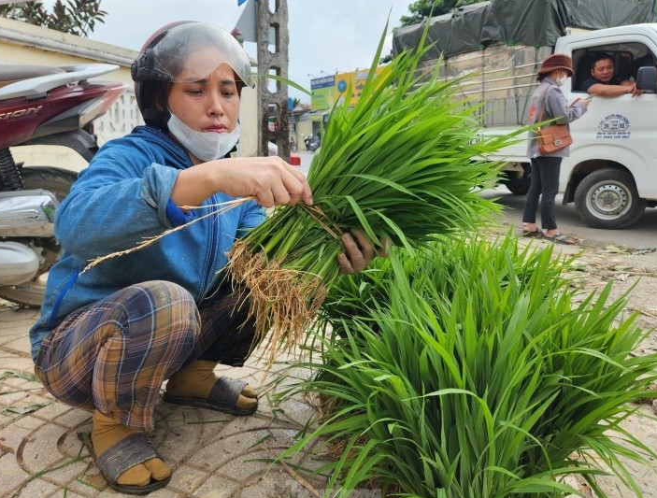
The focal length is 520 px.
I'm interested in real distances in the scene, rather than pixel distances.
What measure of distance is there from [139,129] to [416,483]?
135 centimetres

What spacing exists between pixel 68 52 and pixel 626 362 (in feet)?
20.5

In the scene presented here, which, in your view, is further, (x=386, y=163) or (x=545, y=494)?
(x=386, y=163)

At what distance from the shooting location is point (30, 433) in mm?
1799

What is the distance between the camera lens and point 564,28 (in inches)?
257

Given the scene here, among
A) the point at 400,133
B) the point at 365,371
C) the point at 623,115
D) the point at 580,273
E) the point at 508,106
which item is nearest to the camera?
the point at 365,371

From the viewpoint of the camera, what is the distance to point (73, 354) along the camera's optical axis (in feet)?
4.91

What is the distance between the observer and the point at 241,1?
6307 mm

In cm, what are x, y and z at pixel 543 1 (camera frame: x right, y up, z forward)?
(265, 306, 642)

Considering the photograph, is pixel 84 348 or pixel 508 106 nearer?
pixel 84 348

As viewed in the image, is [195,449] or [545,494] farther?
[195,449]

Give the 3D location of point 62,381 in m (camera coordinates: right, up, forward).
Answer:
(-0.78, -0.39, 1.54)

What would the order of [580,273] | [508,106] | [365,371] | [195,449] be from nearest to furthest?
[365,371] < [195,449] < [580,273] < [508,106]

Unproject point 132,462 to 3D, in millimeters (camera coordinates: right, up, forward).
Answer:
(-556, -607, 1494)

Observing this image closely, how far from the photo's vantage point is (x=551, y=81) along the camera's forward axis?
5.06 metres

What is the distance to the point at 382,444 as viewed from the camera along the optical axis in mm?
1249

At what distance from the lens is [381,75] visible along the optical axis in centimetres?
148

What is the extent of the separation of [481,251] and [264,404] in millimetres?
996

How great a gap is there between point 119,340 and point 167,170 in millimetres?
490

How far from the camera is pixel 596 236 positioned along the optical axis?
5549 mm

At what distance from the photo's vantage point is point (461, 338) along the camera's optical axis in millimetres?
1185

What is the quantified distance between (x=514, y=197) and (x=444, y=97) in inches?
318

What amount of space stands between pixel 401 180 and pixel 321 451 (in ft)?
2.84
